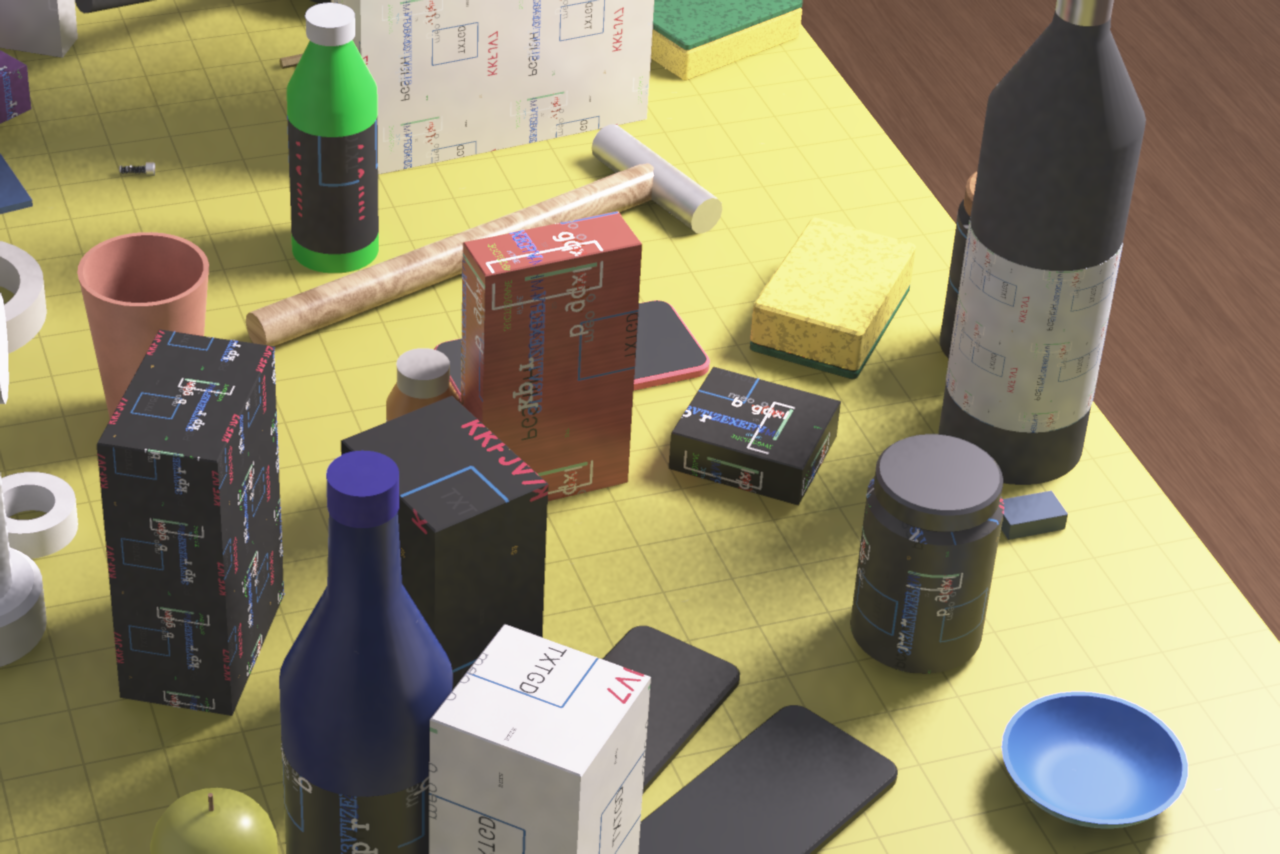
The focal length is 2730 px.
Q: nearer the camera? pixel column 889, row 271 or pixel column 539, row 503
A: Pixel column 539, row 503.
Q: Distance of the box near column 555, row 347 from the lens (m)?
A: Approximately 1.52 m.
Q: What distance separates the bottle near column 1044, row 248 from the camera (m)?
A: Approximately 1.52 m.
